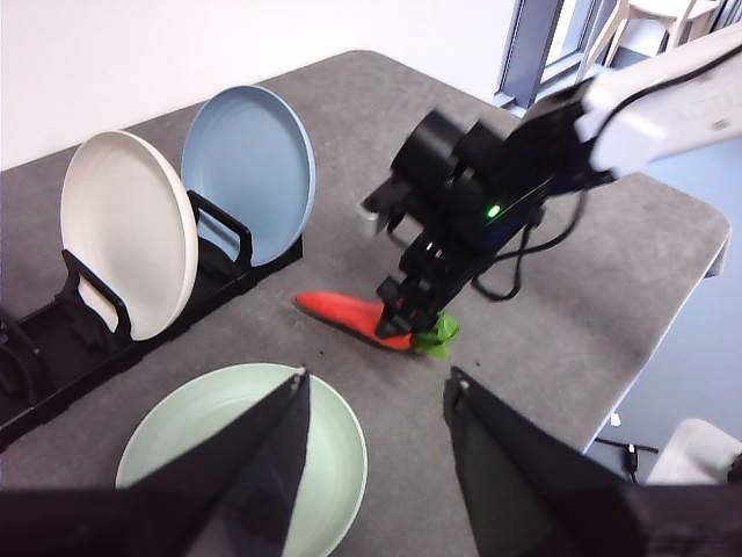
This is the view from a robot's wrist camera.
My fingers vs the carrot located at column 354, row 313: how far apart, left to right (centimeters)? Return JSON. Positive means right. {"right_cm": -2.7}
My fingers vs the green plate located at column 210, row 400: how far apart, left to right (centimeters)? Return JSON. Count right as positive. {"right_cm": -15.3}
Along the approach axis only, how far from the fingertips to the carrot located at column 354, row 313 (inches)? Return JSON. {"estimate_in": 15.3}
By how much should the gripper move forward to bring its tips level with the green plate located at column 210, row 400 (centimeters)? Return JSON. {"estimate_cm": 29.4}
